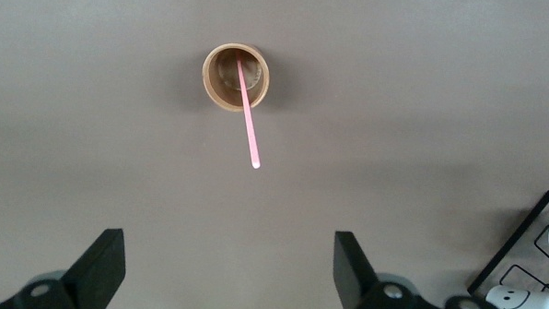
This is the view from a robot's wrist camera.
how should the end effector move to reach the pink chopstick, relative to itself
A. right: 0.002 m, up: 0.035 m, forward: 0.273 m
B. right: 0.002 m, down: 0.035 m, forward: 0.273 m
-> A. right: 0.002 m, up: 0.035 m, forward: 0.273 m
